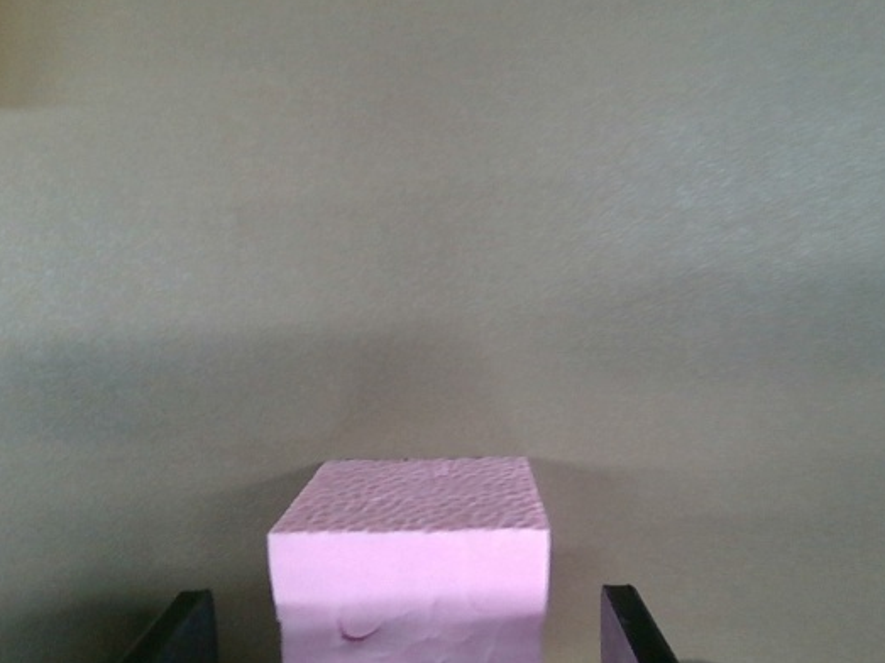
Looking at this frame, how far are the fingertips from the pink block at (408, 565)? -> Around 3.6 centimeters to the pink block at (408, 565).
